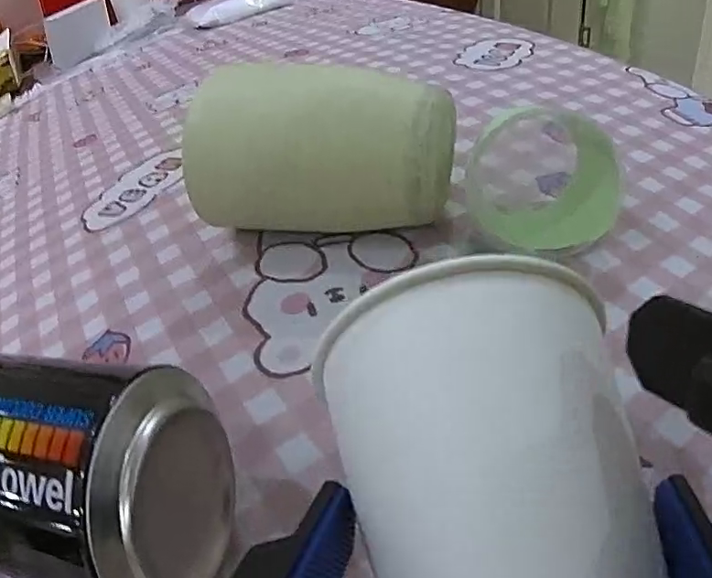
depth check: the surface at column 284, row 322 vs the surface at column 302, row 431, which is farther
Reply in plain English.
Of the surface at column 284, row 322 and the surface at column 302, row 431, the camera is farther from the surface at column 284, row 322.
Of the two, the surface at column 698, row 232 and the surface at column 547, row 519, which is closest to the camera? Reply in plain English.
Comparing the surface at column 698, row 232 and the surface at column 547, row 519, the smaller distance from the camera belongs to the surface at column 547, row 519.
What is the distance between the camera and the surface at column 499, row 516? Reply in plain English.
The surface at column 499, row 516 appears at a camera distance of 85mm.
